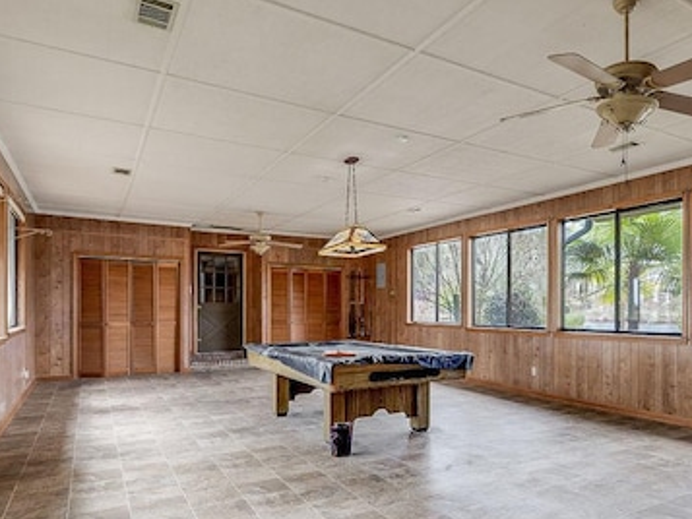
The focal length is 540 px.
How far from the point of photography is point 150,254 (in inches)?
411

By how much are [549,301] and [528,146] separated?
9.05 feet

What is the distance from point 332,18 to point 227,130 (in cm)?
218

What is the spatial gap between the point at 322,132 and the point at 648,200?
12.0 ft

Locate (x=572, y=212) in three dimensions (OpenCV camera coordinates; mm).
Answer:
(2982, -629, 6744)

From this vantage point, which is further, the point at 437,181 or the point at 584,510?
the point at 437,181

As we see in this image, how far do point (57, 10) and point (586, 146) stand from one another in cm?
409

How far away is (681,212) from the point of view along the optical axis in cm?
531

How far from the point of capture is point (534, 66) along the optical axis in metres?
3.40

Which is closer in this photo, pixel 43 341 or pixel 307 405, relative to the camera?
pixel 307 405

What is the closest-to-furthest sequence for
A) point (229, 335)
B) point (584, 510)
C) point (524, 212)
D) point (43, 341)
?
1. point (584, 510)
2. point (524, 212)
3. point (43, 341)
4. point (229, 335)

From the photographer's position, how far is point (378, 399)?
15.9 feet

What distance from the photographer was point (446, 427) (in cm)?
532

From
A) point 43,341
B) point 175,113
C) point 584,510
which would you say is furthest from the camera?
point 43,341

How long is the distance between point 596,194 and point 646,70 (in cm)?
428

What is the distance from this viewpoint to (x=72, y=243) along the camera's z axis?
9985mm

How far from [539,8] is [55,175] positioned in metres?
6.12

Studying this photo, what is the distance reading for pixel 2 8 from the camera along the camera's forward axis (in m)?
3.32

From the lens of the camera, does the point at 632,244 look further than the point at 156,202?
No

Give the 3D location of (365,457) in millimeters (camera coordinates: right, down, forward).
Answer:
(171, 1633, 4318)

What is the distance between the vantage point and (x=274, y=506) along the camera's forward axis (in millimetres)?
3357

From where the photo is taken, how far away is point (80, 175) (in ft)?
23.3

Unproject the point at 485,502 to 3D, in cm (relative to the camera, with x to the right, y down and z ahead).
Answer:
(89, 155, 319)
